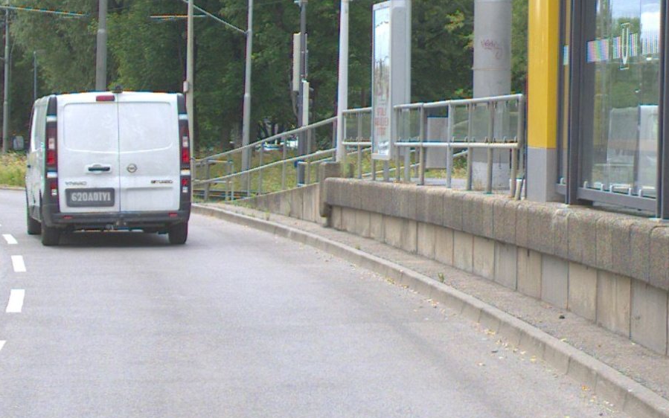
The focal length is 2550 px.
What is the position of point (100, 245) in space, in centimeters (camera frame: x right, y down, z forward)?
(-294, 46, 3209)

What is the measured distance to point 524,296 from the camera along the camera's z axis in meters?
21.1

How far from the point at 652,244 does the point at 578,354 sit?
2.76 feet

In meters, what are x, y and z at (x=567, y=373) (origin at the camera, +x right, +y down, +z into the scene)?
(1.46, 1.02, 15.92)

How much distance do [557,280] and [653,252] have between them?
4470 mm

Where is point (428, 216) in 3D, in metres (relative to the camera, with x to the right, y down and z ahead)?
(1.01, 0.08, 27.38)

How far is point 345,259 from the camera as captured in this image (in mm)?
28962

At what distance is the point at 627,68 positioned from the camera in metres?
18.3

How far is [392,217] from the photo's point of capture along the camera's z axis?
3075cm

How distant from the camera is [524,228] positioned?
69.6ft

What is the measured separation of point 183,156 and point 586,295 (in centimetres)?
1309

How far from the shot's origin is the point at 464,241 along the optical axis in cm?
2548

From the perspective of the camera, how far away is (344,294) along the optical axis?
2331cm

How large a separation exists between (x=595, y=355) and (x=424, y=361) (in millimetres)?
1390

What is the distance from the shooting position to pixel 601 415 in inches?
539

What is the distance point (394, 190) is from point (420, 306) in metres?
8.37

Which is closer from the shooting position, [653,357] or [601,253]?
[653,357]

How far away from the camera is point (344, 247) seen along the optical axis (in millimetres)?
30691

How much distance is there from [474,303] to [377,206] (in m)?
10.0
